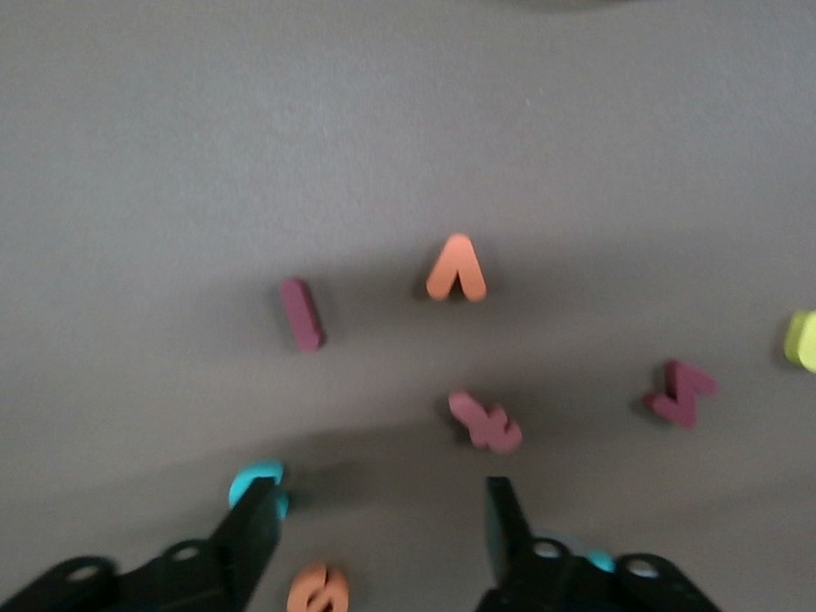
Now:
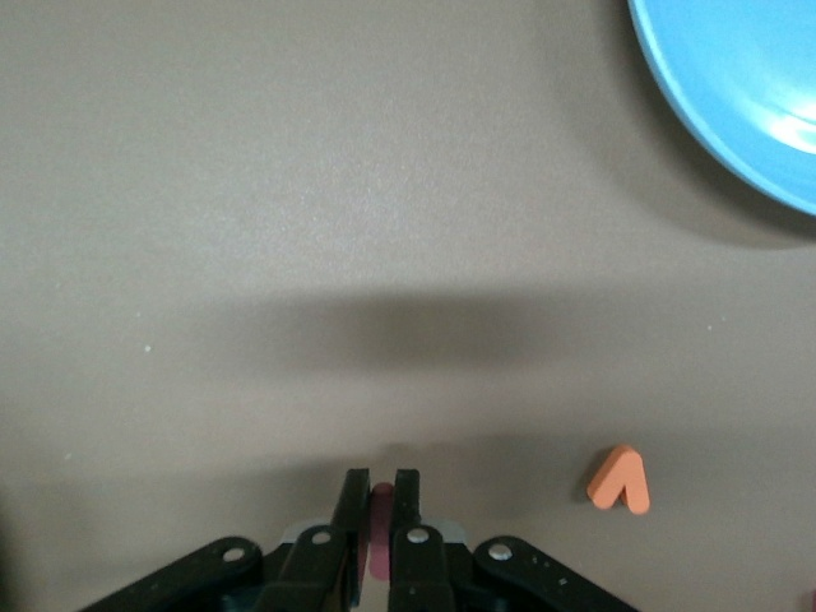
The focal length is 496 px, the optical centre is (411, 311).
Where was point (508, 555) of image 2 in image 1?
on the gripper
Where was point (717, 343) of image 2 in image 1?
[536, 119]
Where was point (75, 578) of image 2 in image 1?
out of view
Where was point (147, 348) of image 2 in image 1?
out of view
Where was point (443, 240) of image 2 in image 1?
[234, 37]
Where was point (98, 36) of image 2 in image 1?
out of view
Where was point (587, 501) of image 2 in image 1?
[427, 297]
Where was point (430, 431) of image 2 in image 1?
[256, 241]
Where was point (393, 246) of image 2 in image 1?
[183, 50]
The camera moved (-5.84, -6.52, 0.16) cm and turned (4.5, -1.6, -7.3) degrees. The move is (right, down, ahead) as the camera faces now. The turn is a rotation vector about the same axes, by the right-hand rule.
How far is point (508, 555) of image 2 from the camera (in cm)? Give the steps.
Same point in image 1: it moves with the camera, so can't triangulate
Depth ≈ 10.7 cm
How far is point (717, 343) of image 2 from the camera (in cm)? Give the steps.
Same point in image 1: (536, 119)
Lens distortion: small
With the camera's turn undone = (536, 119) rotated by (-4.5, 1.6, 7.3) degrees = (568, 179)
Shift in y = 179 − 343 = -164 px
Pixels from centre = 179 − 311 = -132 px
Depth = (focal length × move down − pixels from centre × move ahead) / shift = (496 × (-6.52) − (-132) × 0.16) / (-164) = (-3233.92 − (-21.12)) / (-164) = -3212.8 / (-164) = 19.6 cm
